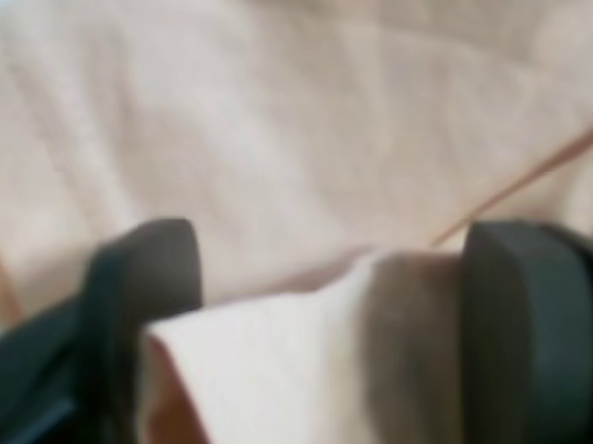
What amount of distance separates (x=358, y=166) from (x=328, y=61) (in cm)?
1.7

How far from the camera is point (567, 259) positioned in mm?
86

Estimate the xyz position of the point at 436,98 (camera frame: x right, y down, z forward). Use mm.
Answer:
(23, -20, 133)

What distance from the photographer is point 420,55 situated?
0.133 metres

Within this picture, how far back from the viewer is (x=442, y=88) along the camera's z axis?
5.23 inches

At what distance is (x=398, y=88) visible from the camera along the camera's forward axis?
0.440 feet

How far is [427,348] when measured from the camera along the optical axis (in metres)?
0.107

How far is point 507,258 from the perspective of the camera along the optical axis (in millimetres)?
89

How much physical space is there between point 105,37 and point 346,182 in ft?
0.151

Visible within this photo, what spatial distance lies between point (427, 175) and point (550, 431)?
0.062m

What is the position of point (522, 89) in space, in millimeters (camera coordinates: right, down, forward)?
(36, -21, 131)

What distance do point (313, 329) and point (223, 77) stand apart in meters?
0.054

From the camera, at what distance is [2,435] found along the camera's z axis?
0.078 meters

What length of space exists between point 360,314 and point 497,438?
0.081ft

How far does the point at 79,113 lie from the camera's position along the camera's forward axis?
5.55 inches

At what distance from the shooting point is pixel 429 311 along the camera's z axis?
4.26 inches

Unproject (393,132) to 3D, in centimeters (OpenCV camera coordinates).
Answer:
(1.6, -1.4, 13.5)
